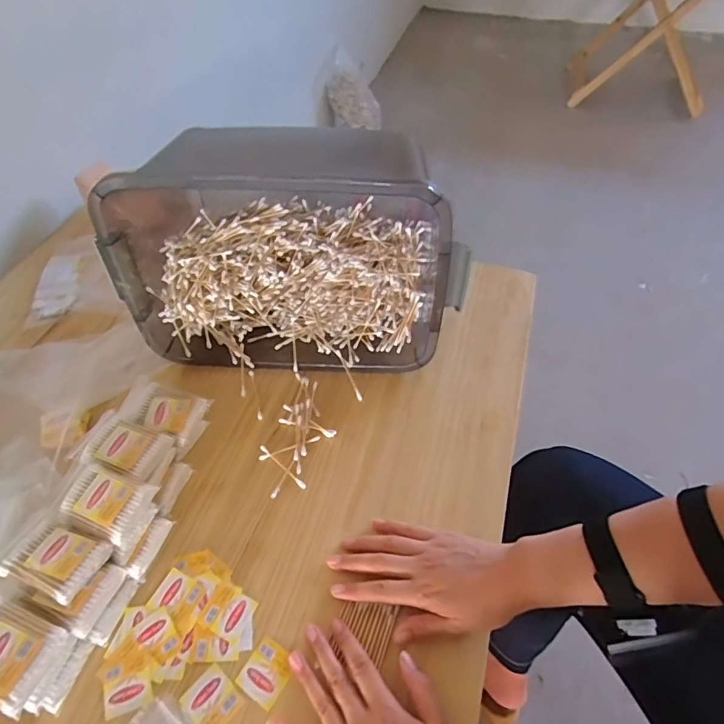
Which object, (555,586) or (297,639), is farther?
(297,639)

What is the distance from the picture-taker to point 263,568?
0.478 metres

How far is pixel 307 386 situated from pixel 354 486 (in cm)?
14.4

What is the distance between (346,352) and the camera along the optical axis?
632 millimetres

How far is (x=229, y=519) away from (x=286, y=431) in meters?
0.115

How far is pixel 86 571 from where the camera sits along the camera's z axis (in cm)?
42.4

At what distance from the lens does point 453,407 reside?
23.47 inches

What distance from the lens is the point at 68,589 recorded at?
1.349 ft

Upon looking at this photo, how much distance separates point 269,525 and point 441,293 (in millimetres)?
306

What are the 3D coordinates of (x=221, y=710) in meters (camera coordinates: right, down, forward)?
(-0.118, 0.293, 0.410)

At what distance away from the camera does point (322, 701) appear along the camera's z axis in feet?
1.312

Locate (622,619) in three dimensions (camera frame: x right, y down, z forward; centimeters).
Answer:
(20.3, 20.0, 37.9)

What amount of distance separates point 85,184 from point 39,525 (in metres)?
0.588

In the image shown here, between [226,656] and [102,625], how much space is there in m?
0.114

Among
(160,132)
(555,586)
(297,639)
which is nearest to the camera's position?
(555,586)

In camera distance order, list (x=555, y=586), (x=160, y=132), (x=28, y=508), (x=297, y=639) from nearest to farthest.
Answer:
(x=555, y=586), (x=297, y=639), (x=28, y=508), (x=160, y=132)

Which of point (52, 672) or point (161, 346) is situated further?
point (161, 346)

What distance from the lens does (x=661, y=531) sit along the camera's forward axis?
1.193ft

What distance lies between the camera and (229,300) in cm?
61.0

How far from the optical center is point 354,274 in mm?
636

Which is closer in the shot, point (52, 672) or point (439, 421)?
point (52, 672)

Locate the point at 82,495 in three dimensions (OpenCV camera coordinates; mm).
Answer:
(-259, 124, 453)

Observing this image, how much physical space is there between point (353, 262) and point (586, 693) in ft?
2.716
